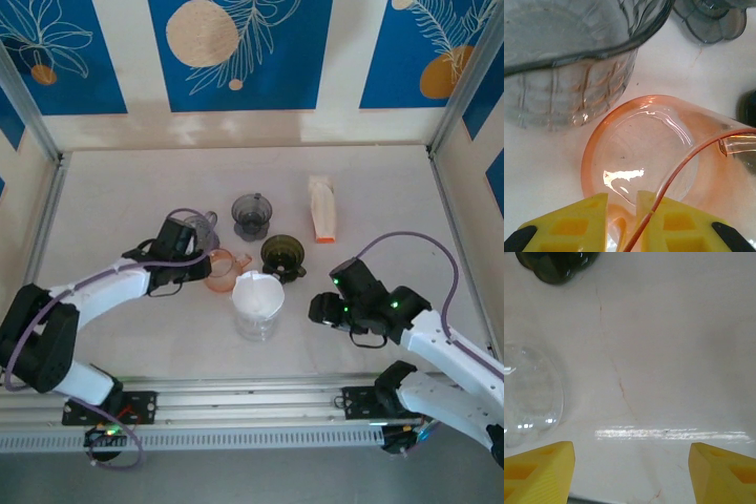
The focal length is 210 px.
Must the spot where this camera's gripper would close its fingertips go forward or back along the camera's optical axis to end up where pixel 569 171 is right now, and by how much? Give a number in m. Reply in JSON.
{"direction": "forward", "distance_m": 0.048}

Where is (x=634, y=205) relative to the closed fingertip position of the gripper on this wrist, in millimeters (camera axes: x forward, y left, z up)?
(65, -6, -26)

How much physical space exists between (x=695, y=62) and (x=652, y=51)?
0.148 feet

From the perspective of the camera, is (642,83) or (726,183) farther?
(726,183)

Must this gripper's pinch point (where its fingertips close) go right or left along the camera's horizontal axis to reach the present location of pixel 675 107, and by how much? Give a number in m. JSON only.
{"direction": "right", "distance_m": 0.041}

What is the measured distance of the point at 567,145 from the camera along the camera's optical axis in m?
0.141

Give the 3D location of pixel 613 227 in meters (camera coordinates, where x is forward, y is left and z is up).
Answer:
(0.150, 0.012, -0.074)

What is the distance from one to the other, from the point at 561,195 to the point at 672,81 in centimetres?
12.6

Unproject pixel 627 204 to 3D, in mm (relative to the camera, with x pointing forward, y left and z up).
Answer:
(156, 2, -59)

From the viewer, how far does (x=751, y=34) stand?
0.222 m

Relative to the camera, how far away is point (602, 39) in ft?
0.500

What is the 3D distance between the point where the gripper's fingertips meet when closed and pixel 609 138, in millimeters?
66

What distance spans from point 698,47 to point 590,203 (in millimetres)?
173

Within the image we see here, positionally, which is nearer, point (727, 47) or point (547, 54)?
point (547, 54)

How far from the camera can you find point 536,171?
13.2 centimetres

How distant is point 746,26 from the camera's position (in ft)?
0.722

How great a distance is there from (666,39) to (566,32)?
8.5 cm

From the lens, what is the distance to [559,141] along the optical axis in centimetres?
13.9

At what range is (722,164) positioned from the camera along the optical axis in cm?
19.7

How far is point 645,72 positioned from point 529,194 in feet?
0.404

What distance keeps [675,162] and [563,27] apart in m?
0.136

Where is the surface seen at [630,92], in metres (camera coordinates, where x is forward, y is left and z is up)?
(0.162, 0.000, 0.026)

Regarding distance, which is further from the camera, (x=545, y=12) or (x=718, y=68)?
(x=718, y=68)

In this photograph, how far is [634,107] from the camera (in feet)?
0.534

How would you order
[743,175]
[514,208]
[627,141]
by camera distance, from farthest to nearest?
[743,175] > [627,141] > [514,208]

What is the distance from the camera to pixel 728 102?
205 mm

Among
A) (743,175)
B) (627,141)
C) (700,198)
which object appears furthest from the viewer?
(743,175)
